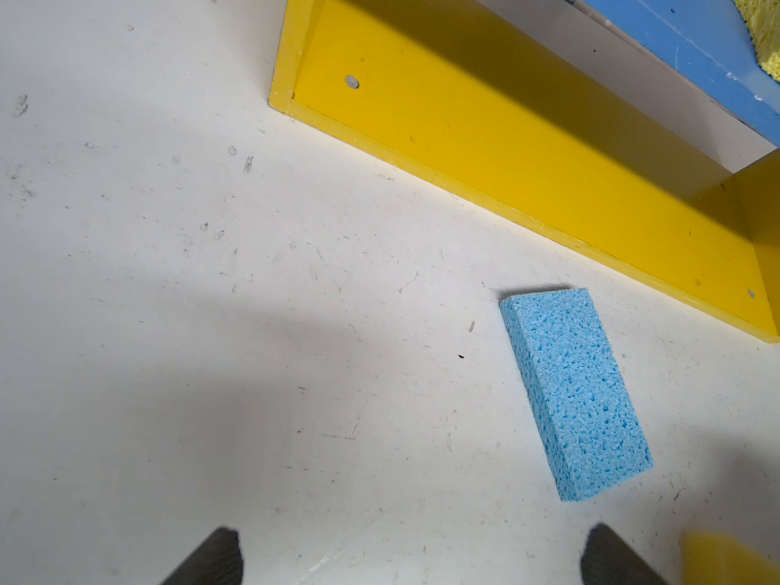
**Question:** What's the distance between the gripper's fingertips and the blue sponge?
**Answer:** ~19.8cm

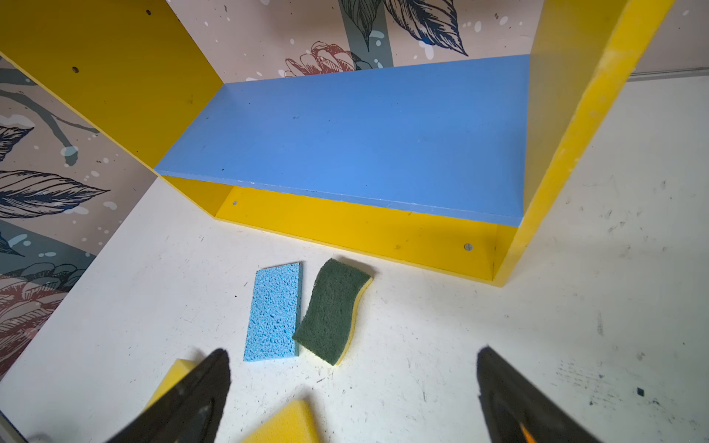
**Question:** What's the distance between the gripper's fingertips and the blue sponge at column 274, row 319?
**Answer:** ~28.4cm

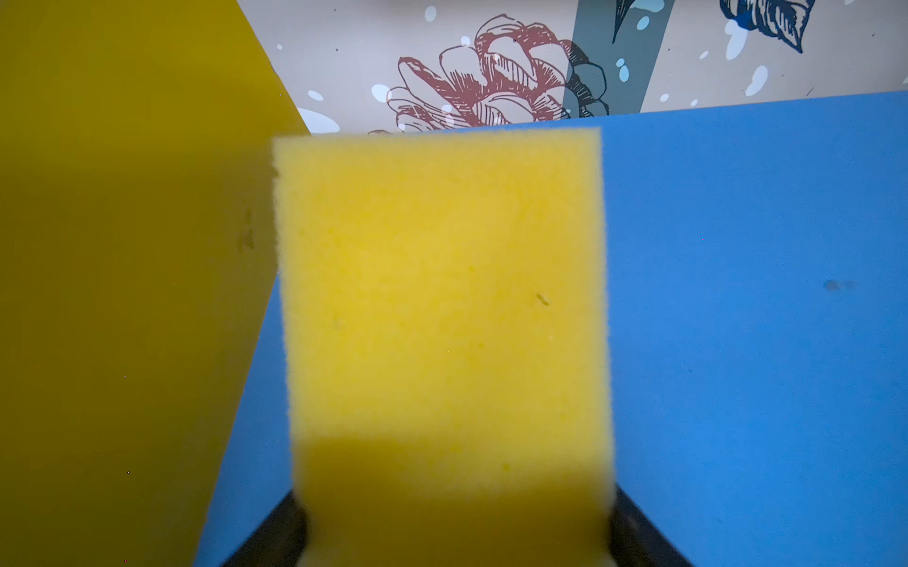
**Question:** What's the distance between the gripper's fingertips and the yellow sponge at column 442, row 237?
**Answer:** ~6.6cm

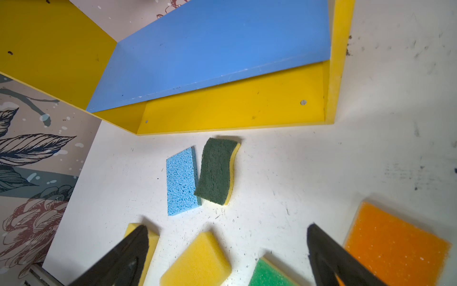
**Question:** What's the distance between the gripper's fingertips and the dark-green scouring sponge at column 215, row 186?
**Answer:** ~19.6cm

